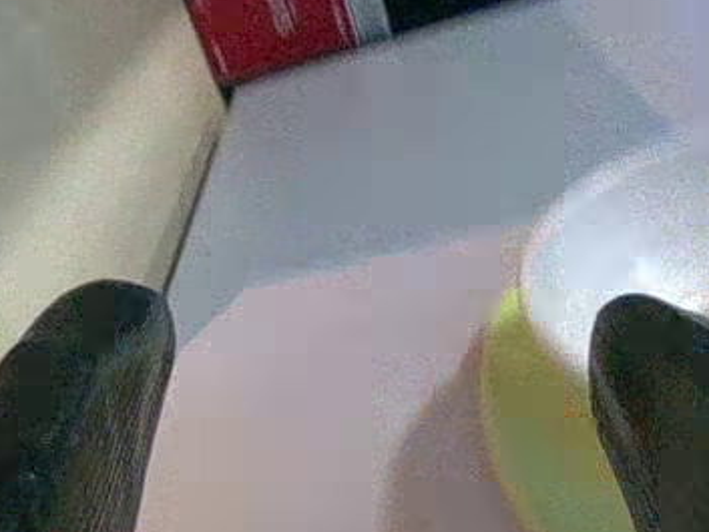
### what depth is the point at (511, 420) at
Answer in cm. Answer in a sentence.
The depth is 27.6 centimeters.

### Compare the point at (119, 442) with the point at (63, 259): which one is closer to the camera? Answer in a sentence.
I'd say the point at (119, 442).

### distance the point at (149, 354) and the point at (63, 259)
Answer in cm. Tell me briefly.
Roughly 36.4 centimeters.

### So how far away from us is the point at (151, 107) in this picture? Answer in cm. Answer in a sentence.
The depth is 62.0 centimeters.

### Can you estimate how far the point at (223, 67) is from the point at (151, 107)? Answer in cm. Answer in a sentence.
The distance is about 19.9 centimeters.

### In three-dimensional space, how far apart are the point at (119, 442) and the point at (400, 167)? Answer in cm. Tell me briefly.
About 44.1 centimeters apart.

### Distance of the point at (149, 354) from the lens? Answer in cm. Answer in a sentence.
It's about 9.1 centimeters away.

